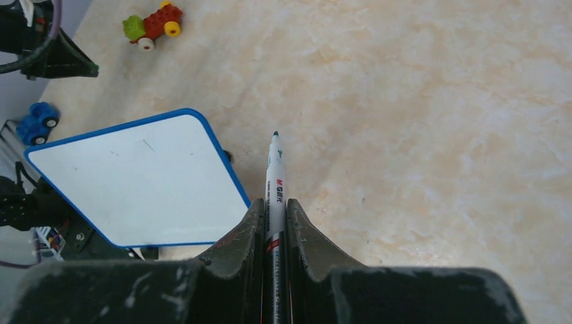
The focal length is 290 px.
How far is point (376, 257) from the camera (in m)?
0.384
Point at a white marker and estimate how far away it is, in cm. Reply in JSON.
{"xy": [276, 175], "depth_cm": 14.5}
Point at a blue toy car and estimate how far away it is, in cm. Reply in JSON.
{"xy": [34, 127], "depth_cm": 61.7}
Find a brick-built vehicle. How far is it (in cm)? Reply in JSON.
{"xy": [146, 30], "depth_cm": 54.0}
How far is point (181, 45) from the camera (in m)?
0.544
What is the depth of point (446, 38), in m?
0.389
